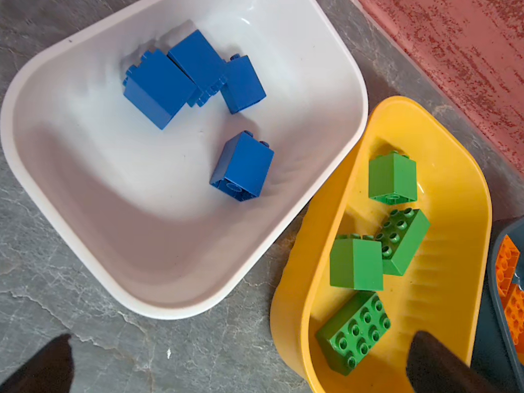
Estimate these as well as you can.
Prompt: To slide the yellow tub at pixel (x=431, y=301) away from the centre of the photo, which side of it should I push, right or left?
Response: left

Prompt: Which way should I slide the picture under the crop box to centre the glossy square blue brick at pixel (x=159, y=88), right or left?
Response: right

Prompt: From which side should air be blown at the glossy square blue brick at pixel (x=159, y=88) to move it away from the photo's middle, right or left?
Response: right

